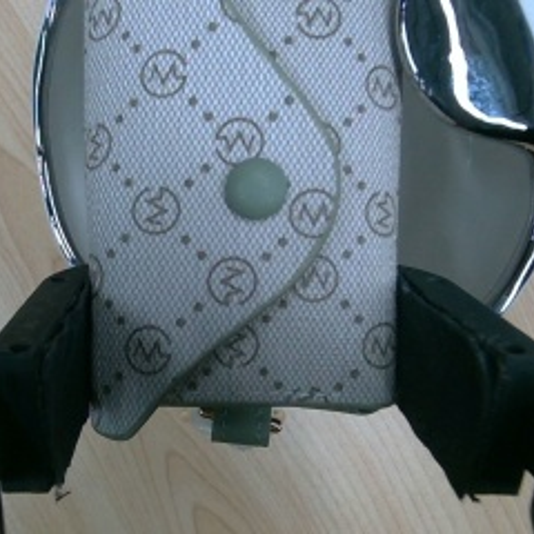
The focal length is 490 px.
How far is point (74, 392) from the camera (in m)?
0.081
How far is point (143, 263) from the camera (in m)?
0.085
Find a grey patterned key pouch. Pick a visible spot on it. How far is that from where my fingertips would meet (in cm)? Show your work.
Where the fingertips would meet: at (237, 294), depth: about 11.2 cm
Grey patterned key pouch: at (243, 92), depth: about 8.1 cm
Forward = object depth - fingertip depth = 8.1 - 11.2 = -3.1 cm
Right of the fingertips: about -0.1 cm
Down from the fingertips: about -3.6 cm
Straight-line distance = sqrt(forward^2 + right^2 + down^2) = sqrt((-3.1)^2 + (-0.1)^2 + (-3.6)^2) = 4.8 cm
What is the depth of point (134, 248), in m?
0.085
